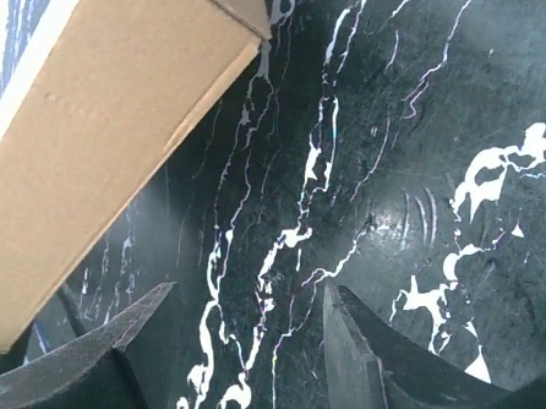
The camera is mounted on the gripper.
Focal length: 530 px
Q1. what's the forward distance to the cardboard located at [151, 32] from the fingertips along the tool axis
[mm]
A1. approximately 89 mm

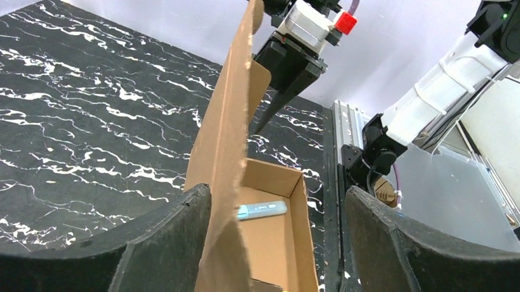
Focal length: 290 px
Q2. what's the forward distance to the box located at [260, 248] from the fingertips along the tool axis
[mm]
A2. approximately 92 mm

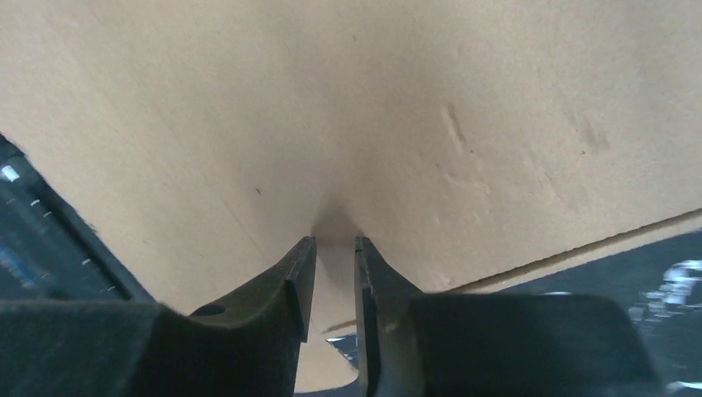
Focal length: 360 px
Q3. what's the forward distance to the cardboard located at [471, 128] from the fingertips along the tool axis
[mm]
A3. approximately 20 mm

